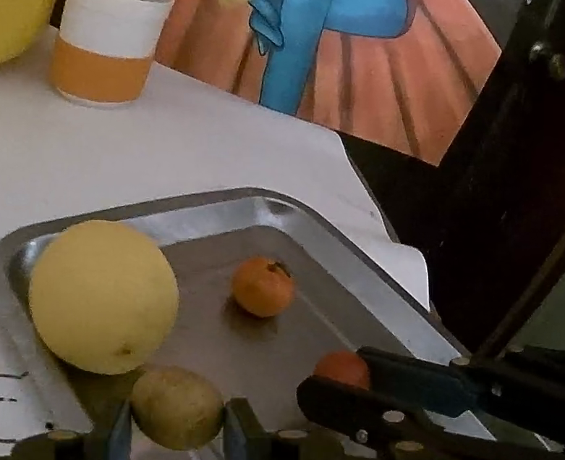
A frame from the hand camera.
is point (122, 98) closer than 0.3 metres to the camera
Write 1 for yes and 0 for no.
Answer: 0
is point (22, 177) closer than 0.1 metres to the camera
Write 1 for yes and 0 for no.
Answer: 0
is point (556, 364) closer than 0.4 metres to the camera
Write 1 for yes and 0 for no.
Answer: 1
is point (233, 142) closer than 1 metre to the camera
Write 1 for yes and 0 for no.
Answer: 1
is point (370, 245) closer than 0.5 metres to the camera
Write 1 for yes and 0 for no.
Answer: 1
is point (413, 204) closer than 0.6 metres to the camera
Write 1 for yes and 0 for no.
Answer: 0
